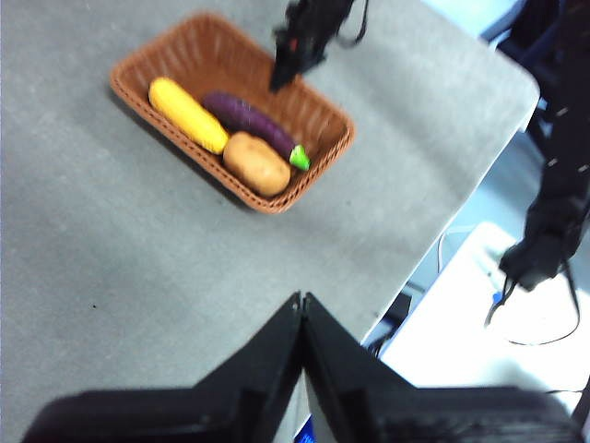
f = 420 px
<question>Which has more distance from the camera: the point at [22, 365] or the point at [382, 165]? Use a full sentence.</question>
<answer>In this photo, of the point at [382, 165] and the point at [22, 365], the more distant one is the point at [382, 165].</answer>
<question>the point at [97, 323] or the point at [525, 374] nearer to camera
Use a full sentence.</question>
<answer>Between the point at [97, 323] and the point at [525, 374], the one closer to the camera is the point at [97, 323].</answer>
<question>Next: depth of the point at [260, 98] minus depth of the point at [266, 250]. Use cm. Use a full sentence.</question>
<answer>The range offset of the point at [260, 98] beyond the point at [266, 250] is 9.7 cm.</answer>
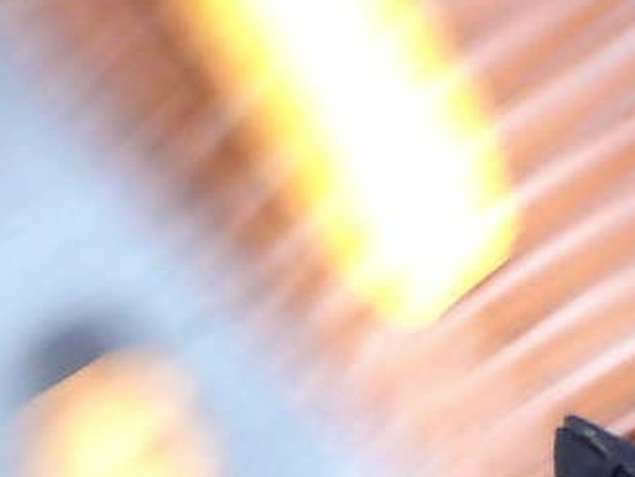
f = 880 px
<question>Which has more distance from the camera: the point at [16, 51] or the point at [589, 474]? Use a full sentence.</question>
<answer>In this photo, of the point at [589, 474] and the point at [16, 51], the more distant one is the point at [16, 51].</answer>
<question>the point at [283, 413] or the point at [632, 476] nearer to camera
Use a full sentence.</question>
<answer>Between the point at [283, 413] and the point at [632, 476], the one closer to the camera is the point at [632, 476].</answer>
